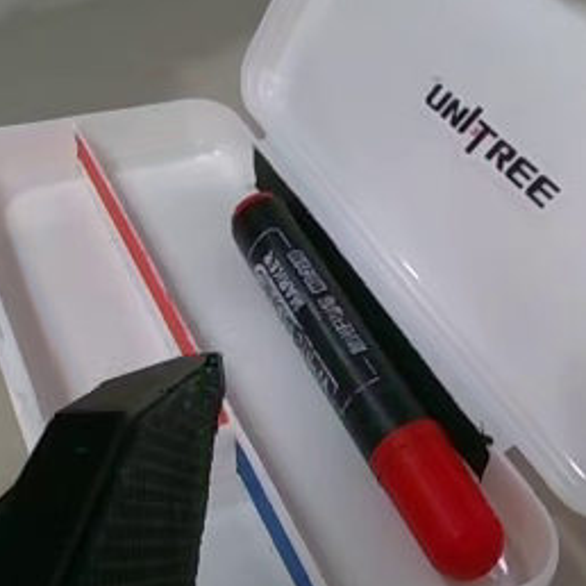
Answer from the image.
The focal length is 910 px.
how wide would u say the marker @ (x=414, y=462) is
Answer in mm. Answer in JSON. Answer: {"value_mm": 14}
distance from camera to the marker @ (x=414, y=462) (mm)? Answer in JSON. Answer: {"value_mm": 166}
